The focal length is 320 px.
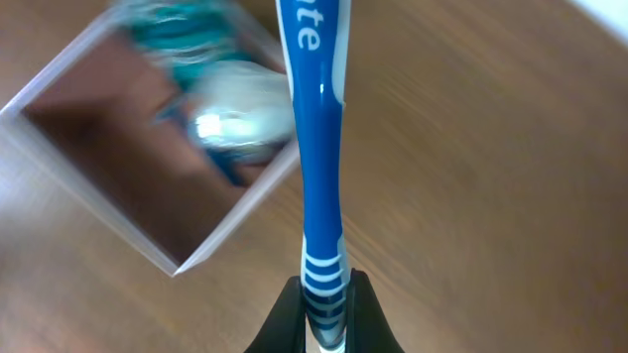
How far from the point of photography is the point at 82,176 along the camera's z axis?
1.108 feet

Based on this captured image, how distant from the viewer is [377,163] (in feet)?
1.20

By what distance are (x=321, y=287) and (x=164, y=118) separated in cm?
33.0

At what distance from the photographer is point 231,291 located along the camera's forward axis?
335 mm

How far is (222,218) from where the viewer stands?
0.34 meters

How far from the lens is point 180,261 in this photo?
33.5 centimetres

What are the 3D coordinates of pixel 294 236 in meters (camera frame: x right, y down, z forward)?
(-0.021, 0.064, 0.347)

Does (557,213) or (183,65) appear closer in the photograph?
(183,65)

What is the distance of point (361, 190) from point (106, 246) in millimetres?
276

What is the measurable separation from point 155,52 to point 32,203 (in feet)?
0.73

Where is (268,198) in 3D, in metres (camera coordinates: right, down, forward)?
(-0.049, 0.024, 0.349)

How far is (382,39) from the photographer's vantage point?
0.38 m

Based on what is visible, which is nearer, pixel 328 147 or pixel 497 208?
pixel 328 147

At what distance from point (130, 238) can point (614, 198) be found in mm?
553

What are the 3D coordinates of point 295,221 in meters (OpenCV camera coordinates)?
(-0.020, 0.049, 0.348)

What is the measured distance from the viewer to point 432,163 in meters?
0.37

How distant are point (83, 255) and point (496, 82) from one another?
19.80 inches

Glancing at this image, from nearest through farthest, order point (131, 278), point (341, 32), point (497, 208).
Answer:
point (341, 32) < point (131, 278) < point (497, 208)

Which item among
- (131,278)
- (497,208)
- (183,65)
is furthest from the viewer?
(497,208)

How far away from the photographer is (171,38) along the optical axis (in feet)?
0.82

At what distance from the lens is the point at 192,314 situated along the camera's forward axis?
33.0 centimetres

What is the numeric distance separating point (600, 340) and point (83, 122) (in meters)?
0.61

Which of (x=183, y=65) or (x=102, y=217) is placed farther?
(x=102, y=217)
